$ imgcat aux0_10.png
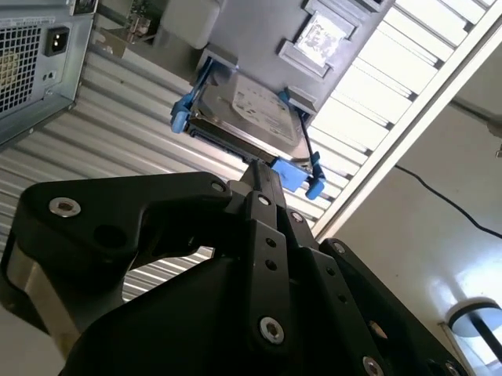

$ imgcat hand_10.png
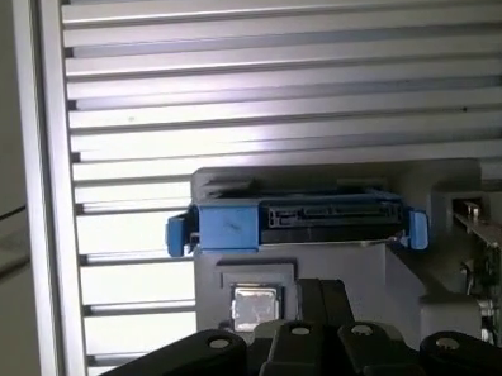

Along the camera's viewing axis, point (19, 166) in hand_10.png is 48.8 inches out.
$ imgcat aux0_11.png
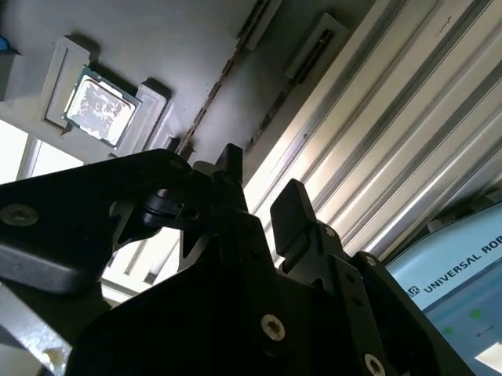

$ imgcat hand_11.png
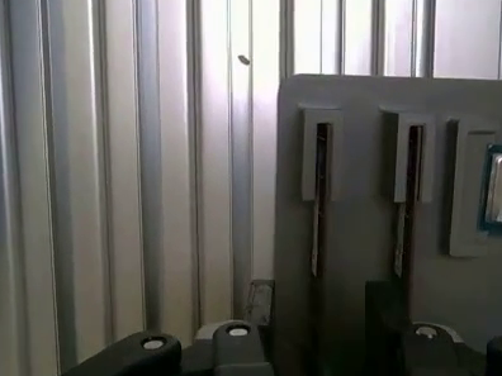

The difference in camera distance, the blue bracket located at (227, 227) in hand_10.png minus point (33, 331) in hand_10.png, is -40.4 inches.
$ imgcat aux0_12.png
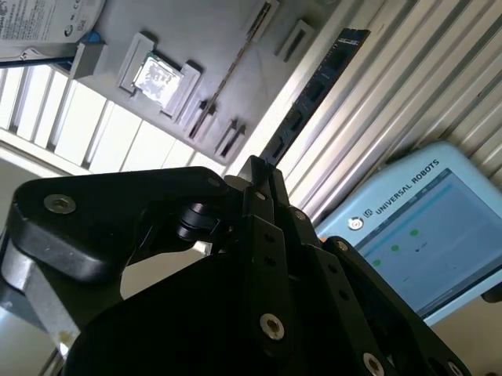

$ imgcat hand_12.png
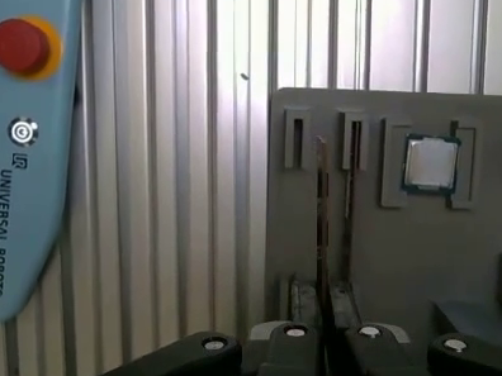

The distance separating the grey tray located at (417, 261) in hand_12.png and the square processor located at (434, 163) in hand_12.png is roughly 2.7 inches.
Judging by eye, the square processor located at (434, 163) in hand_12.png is 12.3 inches from the camera.
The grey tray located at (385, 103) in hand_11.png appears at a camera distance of 8.2 inches.
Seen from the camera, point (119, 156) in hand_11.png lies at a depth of 8.8 inches.
